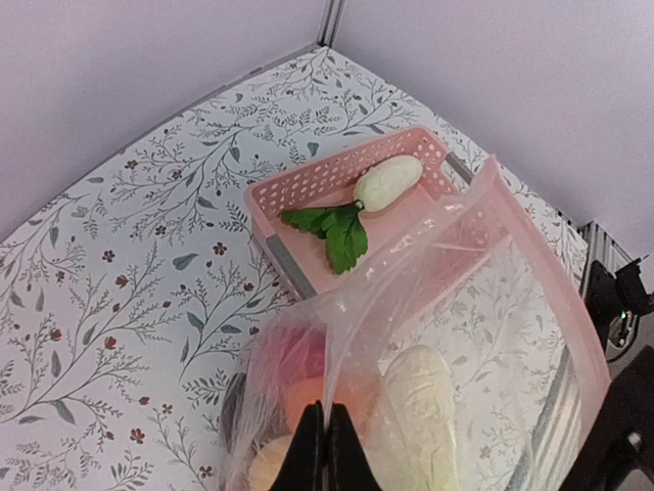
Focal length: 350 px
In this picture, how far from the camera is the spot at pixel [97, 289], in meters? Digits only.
0.348
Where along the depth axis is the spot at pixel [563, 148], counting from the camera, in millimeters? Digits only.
557
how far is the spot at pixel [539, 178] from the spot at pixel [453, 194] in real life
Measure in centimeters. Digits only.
31.0
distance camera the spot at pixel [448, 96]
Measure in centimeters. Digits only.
65.4
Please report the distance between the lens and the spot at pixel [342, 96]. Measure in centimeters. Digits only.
60.6
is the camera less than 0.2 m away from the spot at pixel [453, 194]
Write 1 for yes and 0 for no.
0
